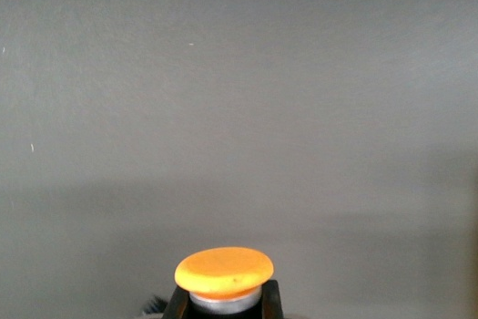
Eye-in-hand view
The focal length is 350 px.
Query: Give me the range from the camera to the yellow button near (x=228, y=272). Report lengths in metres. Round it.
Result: 0.13
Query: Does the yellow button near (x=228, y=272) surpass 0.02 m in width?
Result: Yes
